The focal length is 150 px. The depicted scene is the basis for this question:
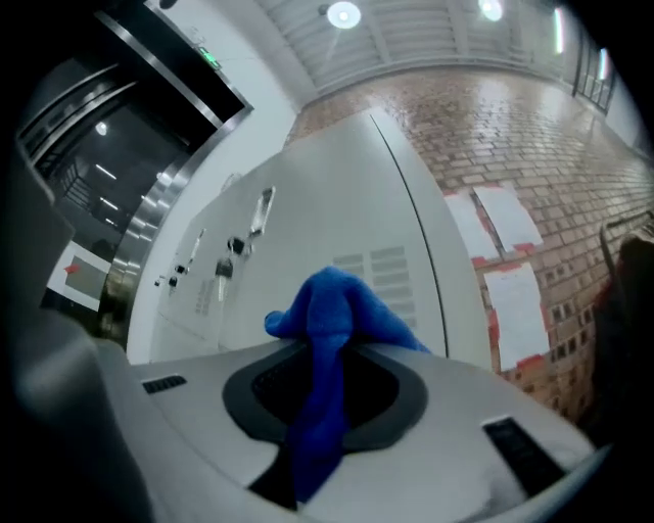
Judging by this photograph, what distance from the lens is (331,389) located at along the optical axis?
8.3cm

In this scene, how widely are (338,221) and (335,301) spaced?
10.2cm

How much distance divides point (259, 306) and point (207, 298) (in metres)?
0.15

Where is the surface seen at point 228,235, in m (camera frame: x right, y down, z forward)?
(-0.206, -0.049, 0.285)

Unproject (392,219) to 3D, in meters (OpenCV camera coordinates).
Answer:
(0.061, -0.038, 0.137)

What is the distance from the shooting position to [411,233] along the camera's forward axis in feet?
0.41

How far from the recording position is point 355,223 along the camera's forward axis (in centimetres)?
15.5

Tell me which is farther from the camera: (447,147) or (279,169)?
(447,147)

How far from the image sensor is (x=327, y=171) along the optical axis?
0.22 meters

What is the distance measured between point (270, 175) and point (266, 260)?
22.9 centimetres

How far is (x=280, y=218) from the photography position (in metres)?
0.22

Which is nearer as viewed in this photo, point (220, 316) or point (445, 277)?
point (445, 277)

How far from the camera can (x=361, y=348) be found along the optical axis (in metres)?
0.08

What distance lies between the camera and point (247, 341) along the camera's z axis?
15.5 cm

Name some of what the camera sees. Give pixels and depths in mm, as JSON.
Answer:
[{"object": "cloth", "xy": [332, 318], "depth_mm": 87}]

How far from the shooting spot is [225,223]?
322 millimetres

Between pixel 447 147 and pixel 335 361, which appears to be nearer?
pixel 335 361

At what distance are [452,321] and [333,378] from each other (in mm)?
88
